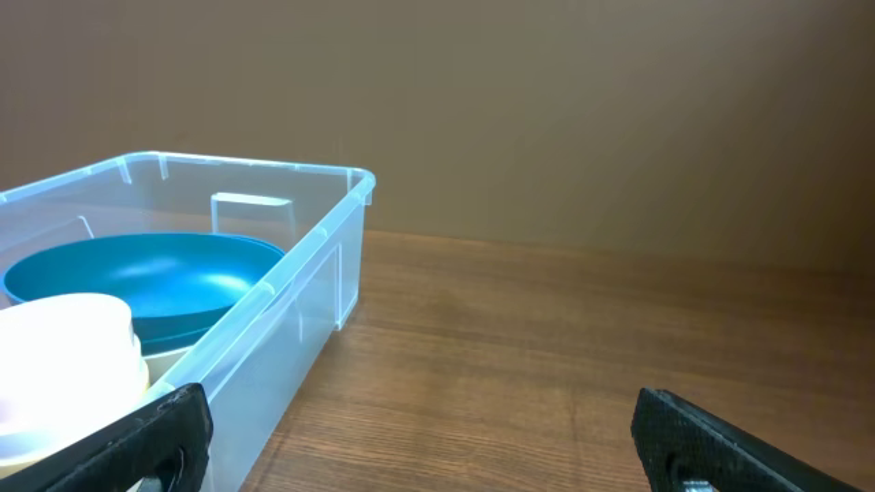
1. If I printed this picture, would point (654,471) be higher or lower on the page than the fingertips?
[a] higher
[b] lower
[b]
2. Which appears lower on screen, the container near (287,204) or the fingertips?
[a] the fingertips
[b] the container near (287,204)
[a]
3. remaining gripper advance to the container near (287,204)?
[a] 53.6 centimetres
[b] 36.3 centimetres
[b]
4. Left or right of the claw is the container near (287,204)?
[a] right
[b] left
[b]
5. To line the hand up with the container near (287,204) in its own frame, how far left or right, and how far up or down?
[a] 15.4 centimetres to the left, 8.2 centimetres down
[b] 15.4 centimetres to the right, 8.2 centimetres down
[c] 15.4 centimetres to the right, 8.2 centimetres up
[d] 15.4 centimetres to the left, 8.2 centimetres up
[a]
